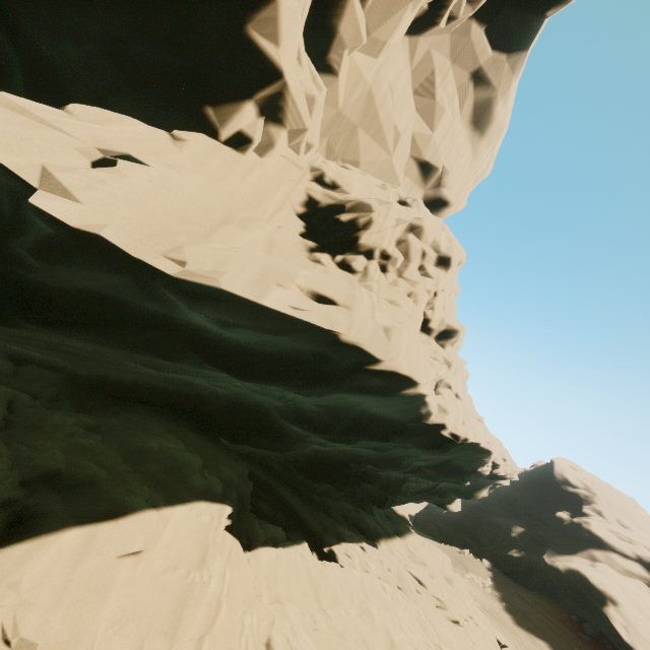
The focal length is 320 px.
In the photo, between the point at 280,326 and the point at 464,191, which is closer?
the point at 280,326

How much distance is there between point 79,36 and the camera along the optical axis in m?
7.37

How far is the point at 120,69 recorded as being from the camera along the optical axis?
7562mm

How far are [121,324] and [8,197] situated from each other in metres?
1.98

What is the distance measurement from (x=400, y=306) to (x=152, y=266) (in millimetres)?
6906

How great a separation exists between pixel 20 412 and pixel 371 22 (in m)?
17.5

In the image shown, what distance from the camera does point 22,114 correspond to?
479 centimetres

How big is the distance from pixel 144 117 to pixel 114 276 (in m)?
6.65

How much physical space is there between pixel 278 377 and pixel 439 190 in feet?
67.7

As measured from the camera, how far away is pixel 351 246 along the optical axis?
9562 millimetres

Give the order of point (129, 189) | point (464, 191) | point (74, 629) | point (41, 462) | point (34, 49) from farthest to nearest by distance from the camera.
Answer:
point (464, 191) → point (34, 49) → point (41, 462) → point (74, 629) → point (129, 189)

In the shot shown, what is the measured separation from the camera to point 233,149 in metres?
8.70

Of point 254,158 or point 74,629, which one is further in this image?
point 254,158

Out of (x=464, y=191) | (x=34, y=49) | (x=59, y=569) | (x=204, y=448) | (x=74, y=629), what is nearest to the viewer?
(x=74, y=629)

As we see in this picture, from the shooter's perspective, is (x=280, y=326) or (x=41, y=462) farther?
(x=41, y=462)

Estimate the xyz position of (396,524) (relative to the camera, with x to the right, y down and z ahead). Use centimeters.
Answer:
(564, 1571, 2558)

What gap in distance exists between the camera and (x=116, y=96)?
26.1 ft

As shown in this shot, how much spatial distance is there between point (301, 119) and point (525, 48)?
2001 centimetres

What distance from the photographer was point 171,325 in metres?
4.99

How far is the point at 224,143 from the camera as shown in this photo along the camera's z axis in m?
8.60

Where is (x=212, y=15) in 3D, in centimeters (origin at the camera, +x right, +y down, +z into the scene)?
(-248, -682, 717)

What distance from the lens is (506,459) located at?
20328mm

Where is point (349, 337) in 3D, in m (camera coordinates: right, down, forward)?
(0.43, 0.22, 5.55)
